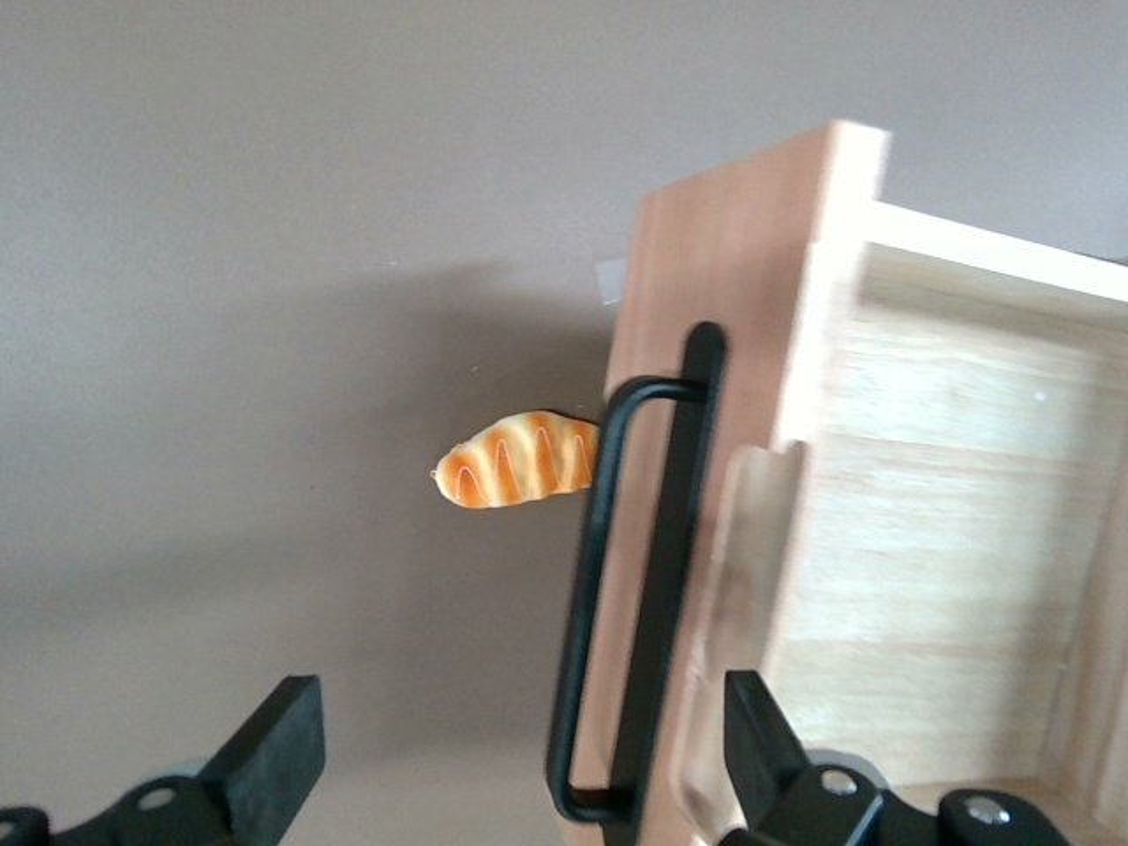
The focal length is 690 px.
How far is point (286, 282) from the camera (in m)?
0.432
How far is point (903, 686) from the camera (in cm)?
36.1
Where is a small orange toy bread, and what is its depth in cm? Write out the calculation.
Location: (517, 459)
Edge pixels: (506, 416), (525, 504)
Size in pixels = √((525 − 506)² + (504 − 416)²) = 90 px
True size ≈ 6.2 cm
Distance from the camera = focal length × true size ÷ size in pixels = 690 × 6.2 ÷ 90 = 47.5 cm
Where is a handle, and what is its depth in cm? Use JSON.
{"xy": [663, 587], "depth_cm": 23.5}
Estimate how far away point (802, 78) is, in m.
0.505
